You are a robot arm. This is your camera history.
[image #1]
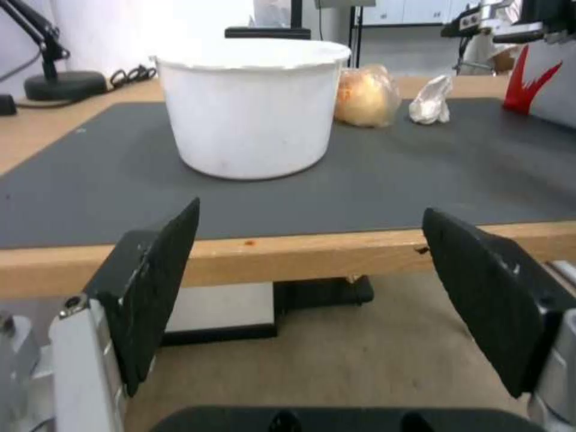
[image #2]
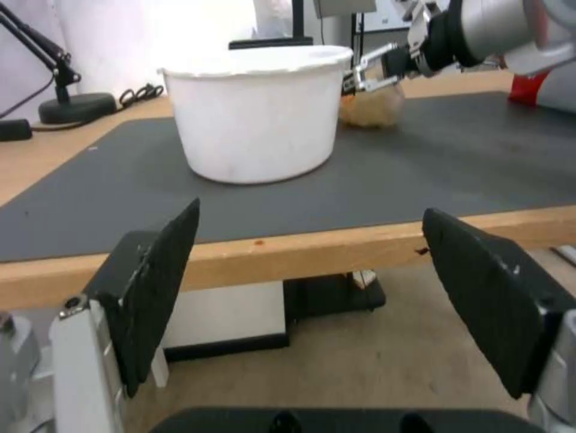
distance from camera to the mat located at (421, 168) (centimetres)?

33.2

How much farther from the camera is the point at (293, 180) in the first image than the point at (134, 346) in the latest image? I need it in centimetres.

23.5

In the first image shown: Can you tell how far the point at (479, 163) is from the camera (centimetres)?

35.4

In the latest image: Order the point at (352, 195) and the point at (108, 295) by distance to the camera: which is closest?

point at (108, 295)

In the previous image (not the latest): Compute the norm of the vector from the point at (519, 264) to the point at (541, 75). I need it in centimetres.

54.8

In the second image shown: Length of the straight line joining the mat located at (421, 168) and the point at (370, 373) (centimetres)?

86.7

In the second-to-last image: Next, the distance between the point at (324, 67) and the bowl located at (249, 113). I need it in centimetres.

8.0

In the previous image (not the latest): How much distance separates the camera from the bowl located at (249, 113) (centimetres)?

27.5

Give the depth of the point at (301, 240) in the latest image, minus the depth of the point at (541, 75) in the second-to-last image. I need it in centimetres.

-21.9

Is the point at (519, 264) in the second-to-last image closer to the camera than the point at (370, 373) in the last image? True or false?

true

